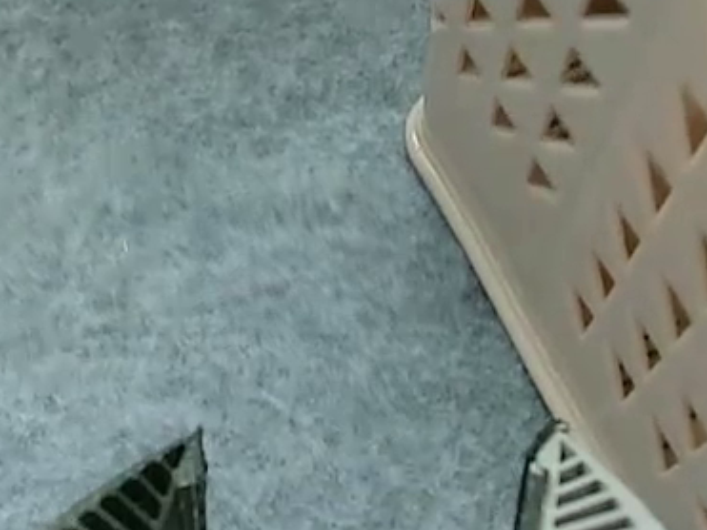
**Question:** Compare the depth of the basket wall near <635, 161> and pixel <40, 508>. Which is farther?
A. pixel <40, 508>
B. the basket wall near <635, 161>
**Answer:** A

